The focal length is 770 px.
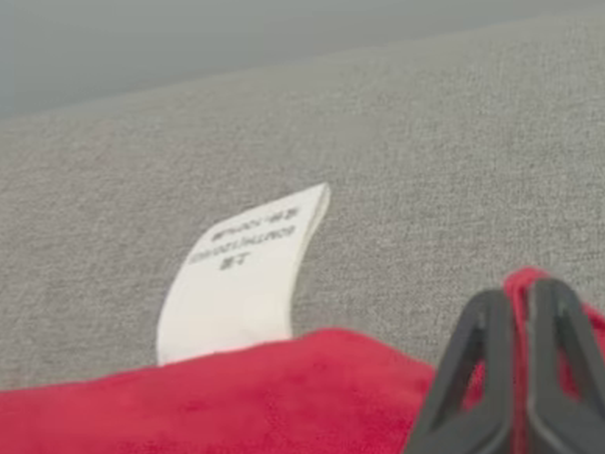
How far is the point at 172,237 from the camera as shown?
0.28 metres

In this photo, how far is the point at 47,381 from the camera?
242 millimetres

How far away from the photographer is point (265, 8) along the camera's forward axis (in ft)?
2.23

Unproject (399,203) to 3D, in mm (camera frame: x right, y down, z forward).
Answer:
(30, -7, 239)

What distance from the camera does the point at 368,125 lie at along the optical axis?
0.933 ft

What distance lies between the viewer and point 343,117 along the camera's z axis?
0.971 feet

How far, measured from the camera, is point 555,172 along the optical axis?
0.22m

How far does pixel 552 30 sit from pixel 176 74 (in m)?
0.51

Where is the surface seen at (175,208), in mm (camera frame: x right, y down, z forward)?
(-42, -6, 289)

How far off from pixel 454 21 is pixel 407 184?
1.395 ft

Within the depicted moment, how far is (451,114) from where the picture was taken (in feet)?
0.88

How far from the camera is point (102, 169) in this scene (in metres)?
0.34

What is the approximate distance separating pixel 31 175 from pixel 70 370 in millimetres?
140
